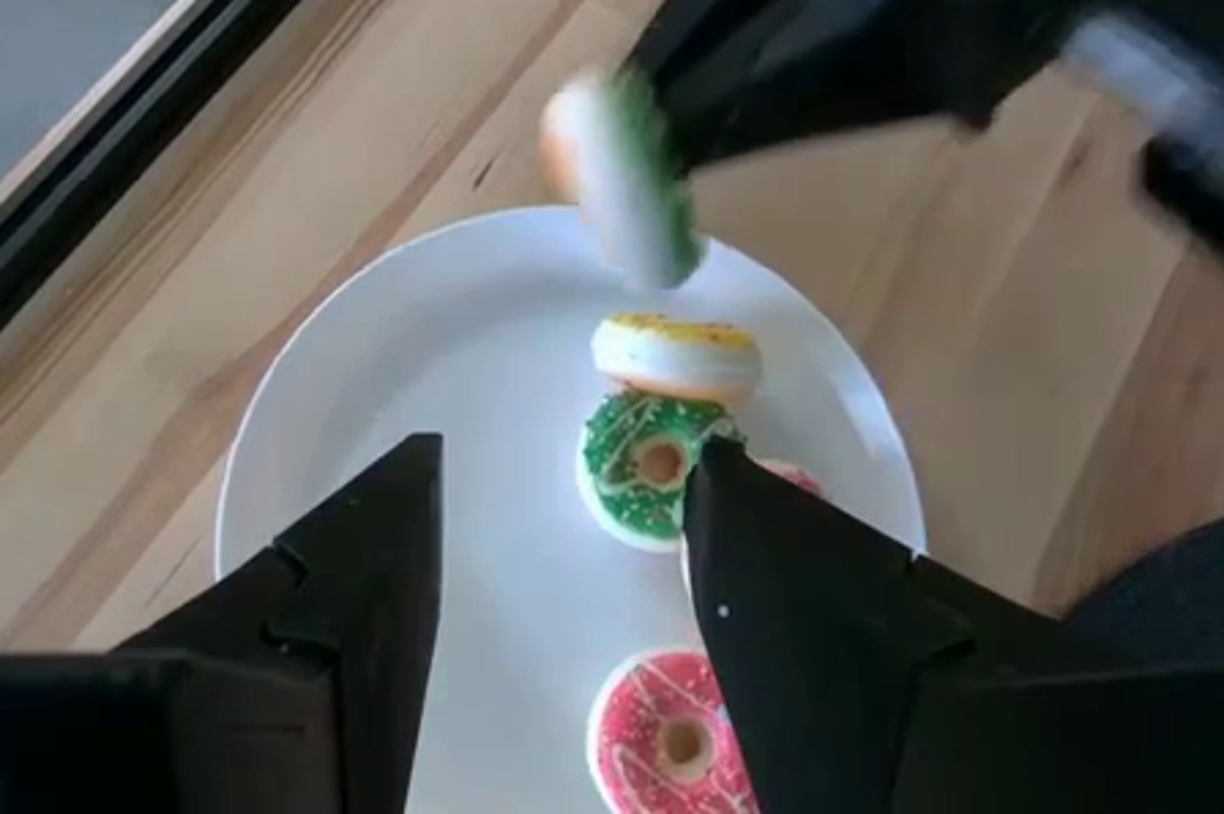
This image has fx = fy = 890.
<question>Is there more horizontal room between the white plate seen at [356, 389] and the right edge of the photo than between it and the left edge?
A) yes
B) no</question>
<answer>A</answer>
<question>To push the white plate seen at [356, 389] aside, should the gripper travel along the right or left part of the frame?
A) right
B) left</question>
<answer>B</answer>
